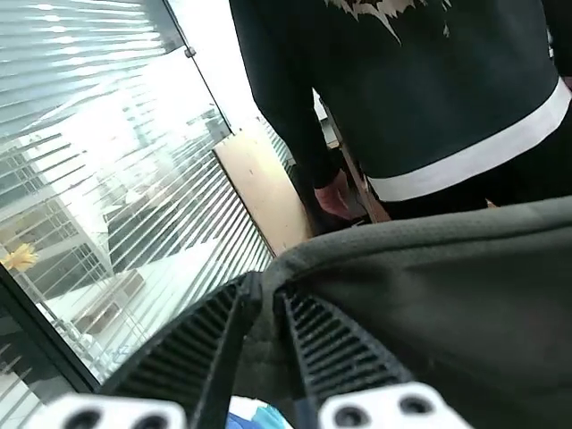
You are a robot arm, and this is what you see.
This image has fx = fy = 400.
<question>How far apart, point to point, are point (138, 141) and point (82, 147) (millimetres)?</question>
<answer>195 mm.</answer>
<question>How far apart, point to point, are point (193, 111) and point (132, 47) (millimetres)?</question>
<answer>273 mm.</answer>
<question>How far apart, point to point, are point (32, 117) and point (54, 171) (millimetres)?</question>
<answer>117 mm.</answer>
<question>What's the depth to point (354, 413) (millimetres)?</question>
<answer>73 mm.</answer>
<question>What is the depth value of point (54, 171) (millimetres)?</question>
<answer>819 mm.</answer>
